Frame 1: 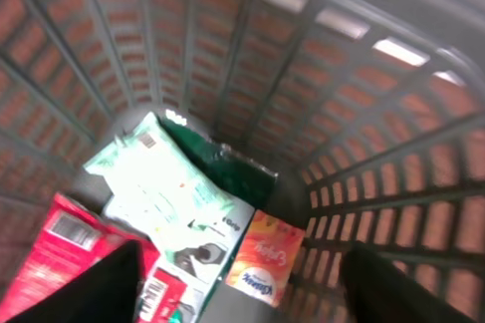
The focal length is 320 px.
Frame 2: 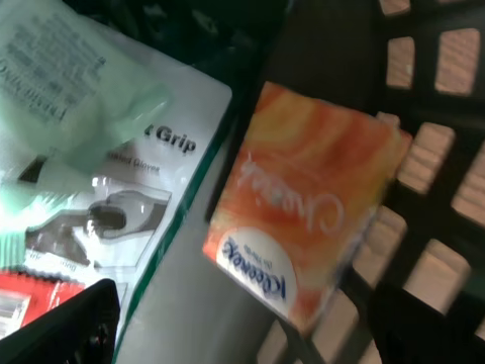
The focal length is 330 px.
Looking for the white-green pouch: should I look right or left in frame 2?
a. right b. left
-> b
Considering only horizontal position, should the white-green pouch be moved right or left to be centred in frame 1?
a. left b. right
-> b
